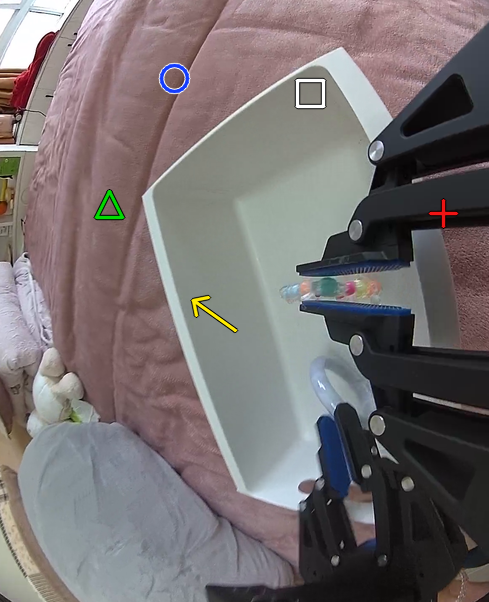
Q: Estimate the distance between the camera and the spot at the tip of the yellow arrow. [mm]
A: 192 millimetres
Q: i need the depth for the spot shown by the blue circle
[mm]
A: 231 millimetres
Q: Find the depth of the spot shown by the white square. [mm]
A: 104 millimetres
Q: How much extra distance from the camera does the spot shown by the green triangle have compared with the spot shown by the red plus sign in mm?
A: 297 millimetres
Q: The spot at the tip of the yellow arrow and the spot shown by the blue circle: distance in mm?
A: 291 millimetres
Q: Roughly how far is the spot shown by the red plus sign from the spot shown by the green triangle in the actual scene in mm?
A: 411 millimetres
